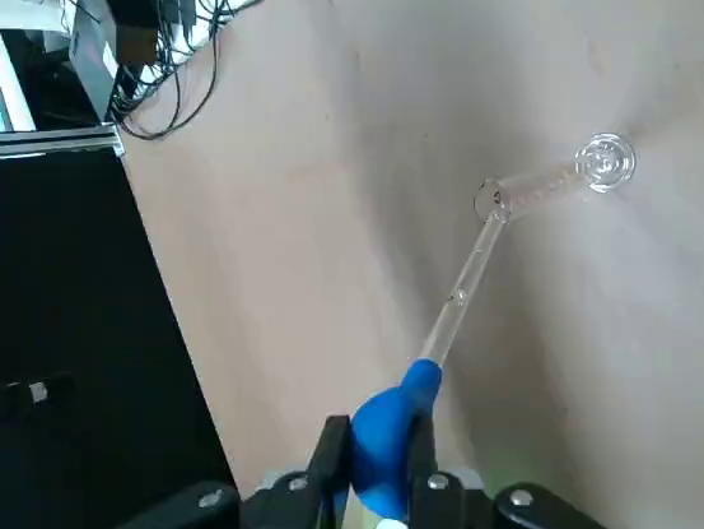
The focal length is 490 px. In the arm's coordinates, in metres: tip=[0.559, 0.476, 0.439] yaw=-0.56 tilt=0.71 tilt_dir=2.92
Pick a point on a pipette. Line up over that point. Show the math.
Pipette: at (461, 292)
Spot straight below the gripper: (683, 206)
Error right in the image ≈ -0.033 m
Error up in the image ≈ 0.013 m, ignoring height (the point only appears below the landing spot because of the viewpoint)
Image right, in the arm's axes = (cos(yaw), sin(yaw)) = (cos(-0.56), sin(-0.56)) = (0.847, -0.531)
Image up, in the arm's axes = (-sin(yaw), cos(yaw)) = (0.531, 0.847)
Move = error right × image right + error up × image up = -0.033 × (0.847, -0.531) + 0.013 × (0.531, 0.847) = (-0.021, 0.029) m
Target = tip + move = (0.559, 0.476) + (-0.021, 0.029) = (0.538, 0.505) m
Distance to move = √((-0.021)² + 0.029²) = 0.036 m
Lined up before the move (within 0.02 m)? 0.036 ≥ 0.02, so no
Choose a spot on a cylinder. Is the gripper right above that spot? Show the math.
Cylinder: at (546, 185)
Spot straight below the gripper: (683, 206)
Error right in the image ≈ -0.079 m
Error up in the image ≈ 0.033 m
Image right, in the arm's axes = (cos(yaw), sin(yaw)) = (cos(-0.56), sin(-0.56)) = (0.847, -0.531)
Image up, in the arm's axes = (-sin(yaw), cos(yaw)) = (0.531, 0.847)
Move = error right × image right + error up × image up = -0.079 × (0.847, -0.531) + 0.033 × (0.531, 0.847) = (-0.049, 0.070) m
Target = tip + move = (0.559, 0.476) + (-0.049, 0.070) = (0.510, 0.546) m
Distance to move = √((-0.049)² + 0.070²) = 0.085 m
Lined up (within 0.02 m)? 0.085 ≥ 0.02, so no
